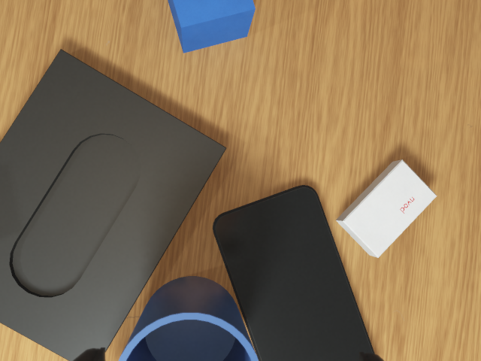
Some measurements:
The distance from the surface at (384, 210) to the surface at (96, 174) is 18.7cm.
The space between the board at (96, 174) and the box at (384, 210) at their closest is 8.8cm.
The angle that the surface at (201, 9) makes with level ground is 0°.
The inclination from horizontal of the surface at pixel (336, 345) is 0°.
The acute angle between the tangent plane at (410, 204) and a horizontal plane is 0°.
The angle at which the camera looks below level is 84°.
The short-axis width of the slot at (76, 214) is 4.5cm.
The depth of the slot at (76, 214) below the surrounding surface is 0.5cm.
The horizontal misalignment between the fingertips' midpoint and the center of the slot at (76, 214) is 8.8cm.
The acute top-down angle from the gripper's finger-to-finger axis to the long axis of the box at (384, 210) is 46°.
